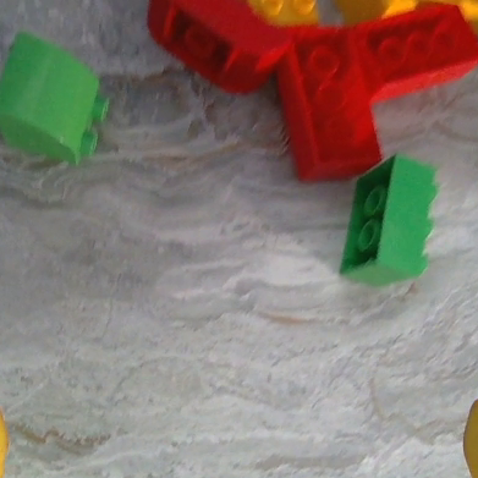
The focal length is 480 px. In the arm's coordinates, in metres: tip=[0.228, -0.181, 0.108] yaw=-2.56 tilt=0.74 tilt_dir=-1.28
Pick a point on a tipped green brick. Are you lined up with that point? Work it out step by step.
Tipped green brick: pixel (49, 95)
Going straight down, the gripper lands at: (168, 404)
Error right in the picture ≈ -0.049 m
Error up in the picture ≈ 0.105 m
Picture right, in the arm's axes = (cos(yaw), sin(yaw)) = (cos(-2.56), sin(-2.56)) = (-0.836, -0.549)
Picture up, in the arm's axes = (-sin(yaw), cos(yaw)) = (0.549, -0.836)
Move = error right × picture right + error up × picture up = -0.049 × (-0.836, -0.549) + 0.105 × (0.549, -0.836) = (0.099, -0.061) m
New position = tip + move = (0.228, -0.181) + (0.099, -0.061) = (0.327, -0.242) m
Length of the move = √(0.099² + (-0.061)²) = 0.116 m
Lined up (within 0.02 m)? 0.116 ≥ 0.02, so no
